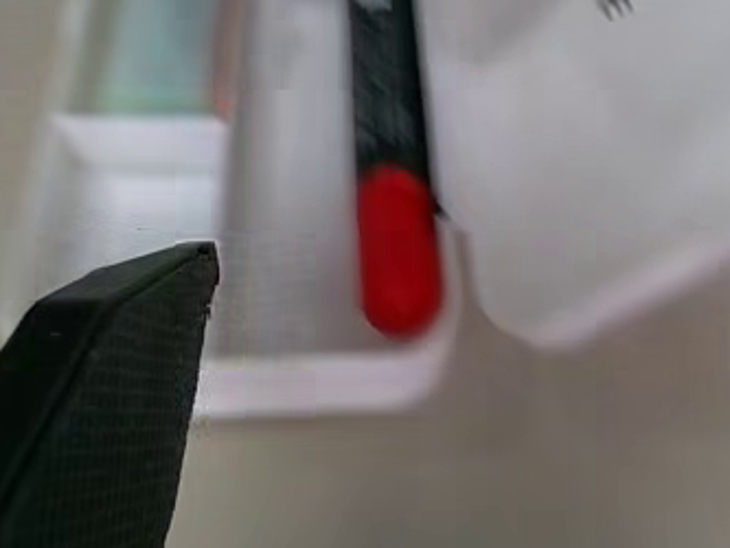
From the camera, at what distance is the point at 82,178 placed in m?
0.228

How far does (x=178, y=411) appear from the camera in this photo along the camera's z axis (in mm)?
93

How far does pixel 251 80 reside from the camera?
25.8 cm

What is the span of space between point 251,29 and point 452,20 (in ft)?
0.212

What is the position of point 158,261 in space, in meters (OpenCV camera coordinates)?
(-0.021, -0.001, 0.092)

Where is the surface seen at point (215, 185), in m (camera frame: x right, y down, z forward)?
(-0.038, -0.023, 0.229)

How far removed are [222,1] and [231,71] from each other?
0.086 ft

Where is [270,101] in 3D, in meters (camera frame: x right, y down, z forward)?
(-0.027, -0.051, 0.255)

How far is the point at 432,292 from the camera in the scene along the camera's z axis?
201 mm

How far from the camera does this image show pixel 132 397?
80 millimetres

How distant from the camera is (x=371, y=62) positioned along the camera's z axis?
234 mm

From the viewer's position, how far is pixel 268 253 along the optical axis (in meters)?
0.229

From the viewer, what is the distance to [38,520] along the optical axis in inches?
2.52

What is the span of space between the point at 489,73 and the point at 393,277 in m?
0.065

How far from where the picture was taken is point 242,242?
0.230 meters
